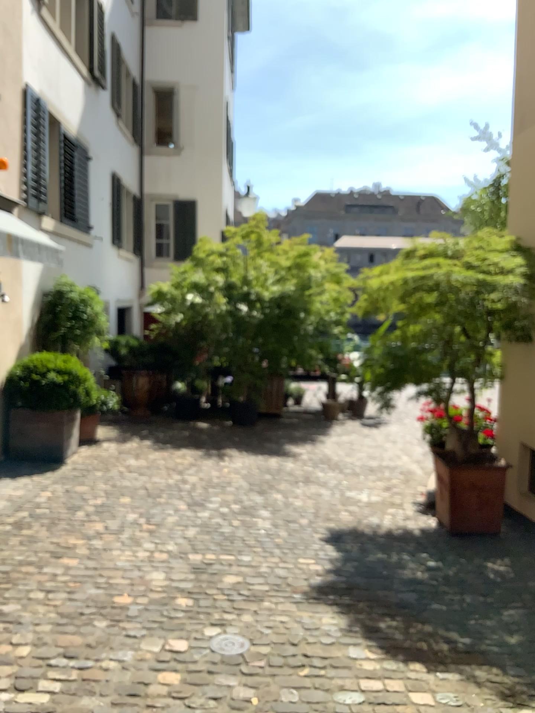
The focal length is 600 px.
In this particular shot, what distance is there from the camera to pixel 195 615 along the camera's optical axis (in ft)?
10.0

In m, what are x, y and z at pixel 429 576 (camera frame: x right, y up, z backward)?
(1.01, -1.39, -3.77)

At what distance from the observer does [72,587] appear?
333 cm

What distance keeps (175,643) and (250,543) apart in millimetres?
1543

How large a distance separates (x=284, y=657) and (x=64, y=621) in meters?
1.10

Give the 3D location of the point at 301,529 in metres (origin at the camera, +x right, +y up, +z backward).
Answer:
(0.25, -1.36, -4.67)

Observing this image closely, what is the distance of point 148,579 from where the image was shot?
350 centimetres

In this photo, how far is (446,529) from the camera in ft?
15.6

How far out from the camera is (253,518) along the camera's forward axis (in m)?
4.94

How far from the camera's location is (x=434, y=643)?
9.53 feet

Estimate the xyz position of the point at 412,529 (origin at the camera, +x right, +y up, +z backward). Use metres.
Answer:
(1.14, -1.38, -4.76)

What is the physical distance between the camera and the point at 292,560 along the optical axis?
3961 mm

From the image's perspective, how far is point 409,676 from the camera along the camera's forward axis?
8.52 feet

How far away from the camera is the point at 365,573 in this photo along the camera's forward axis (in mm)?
3760
